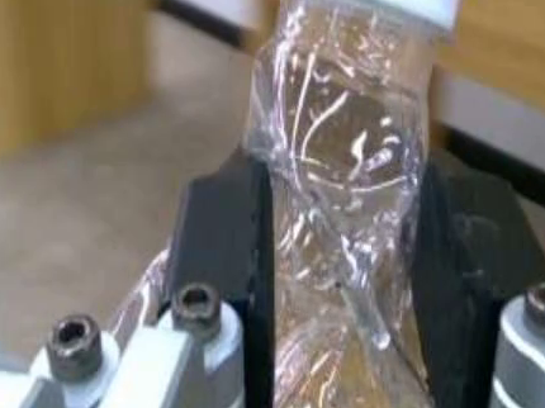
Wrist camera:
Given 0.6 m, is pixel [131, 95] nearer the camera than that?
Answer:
no
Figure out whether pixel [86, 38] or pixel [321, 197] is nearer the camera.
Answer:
pixel [321, 197]
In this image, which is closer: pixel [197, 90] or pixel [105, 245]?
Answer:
pixel [105, 245]
